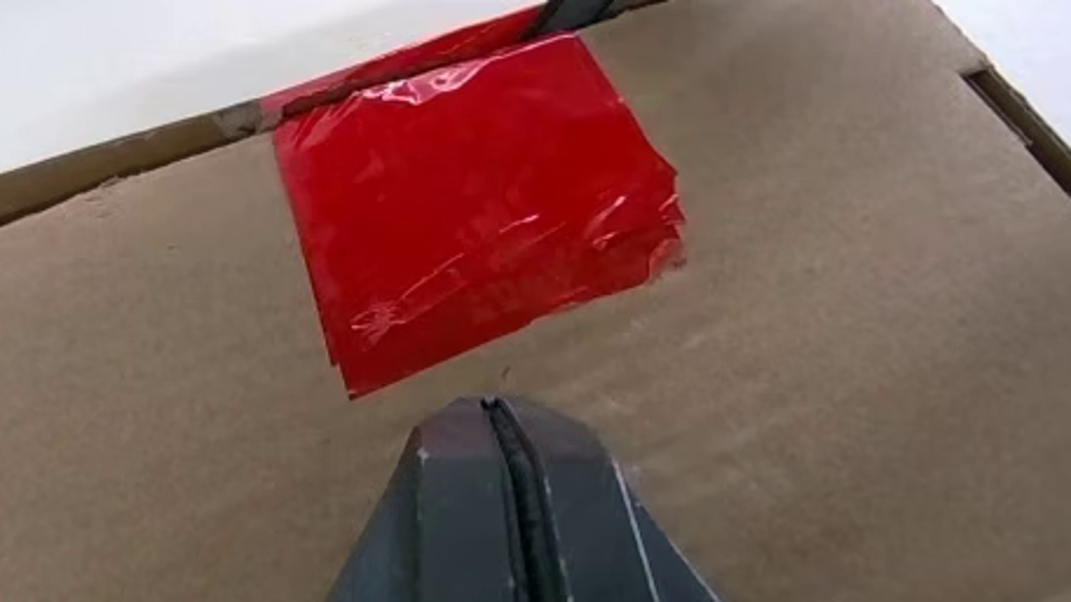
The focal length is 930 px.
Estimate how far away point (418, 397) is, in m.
0.11
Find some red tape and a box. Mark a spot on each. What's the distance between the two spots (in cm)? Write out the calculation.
Red tape: at (479, 195), depth ≈ 11.9 cm
Box: at (889, 404), depth ≈ 10.1 cm
Difference in the image plane ≈ 5.1 cm
Depth difference = 11.9 − 10.1 = 1.8 cm
Distance = √(difference in the image plane² + depth difference²) = √(5.1² + 1.8²) = 5.4 cm
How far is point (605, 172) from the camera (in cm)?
11.9
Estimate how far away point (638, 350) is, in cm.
10.8
